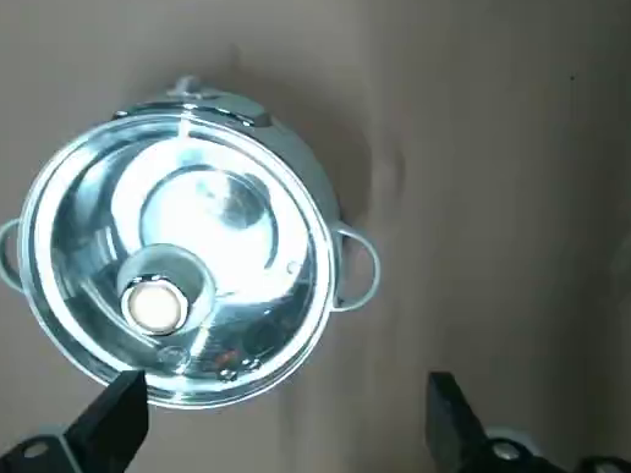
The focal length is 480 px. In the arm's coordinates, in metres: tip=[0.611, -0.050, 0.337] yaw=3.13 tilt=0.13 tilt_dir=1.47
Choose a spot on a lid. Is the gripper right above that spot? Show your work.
Lid: at (179, 262)
Where the gripper would land: (312, 223)
Gap right in the picture ≈ -0.090 m
Gap up in the picture ≈ -0.018 m
Picture right, in the arm's axes = (cos(yaw), sin(yaw)) = (cos(3.13), sin(3.13)) = (-1.000, 0.012)
Picture up, in the arm's axes = (-sin(yaw), cos(yaw)) = (-0.012, -1.000)
Move = gap right × picture right + gap up × picture up = -0.090 × (-1.000, 0.012) + (-0.018) × (-0.012, -1.000) = (0.090, 0.017) m
Goal = tip + move = (0.611, -0.050) + (0.090, 0.017) = (0.701, -0.033) m
Length of the move = √(0.090² + 0.017²) = 0.092 m
Lined up (within 0.02 m)? 0.092 ≥ 0.02, so no
